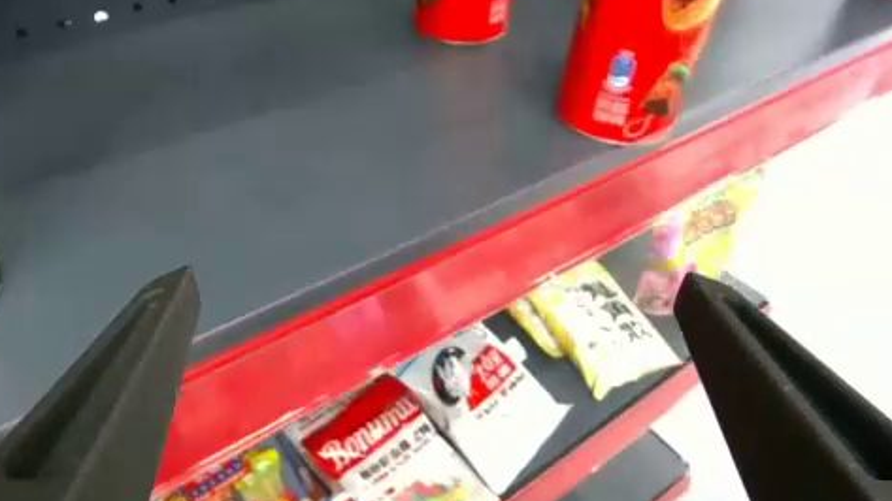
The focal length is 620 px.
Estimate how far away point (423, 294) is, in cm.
25.7
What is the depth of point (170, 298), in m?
0.11
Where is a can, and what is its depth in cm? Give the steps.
Pixel: (645, 19)
Endpoints: (574, 34), (694, 61)
Apparent size = √((694 - 574)² + (61 - 34)²) = 123 px
Actual size ≈ 6.0 cm
Distance = focal length × actual size / apparent size = 620 × 6.0 / 123 = 30.2 cm
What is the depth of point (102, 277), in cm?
24.7
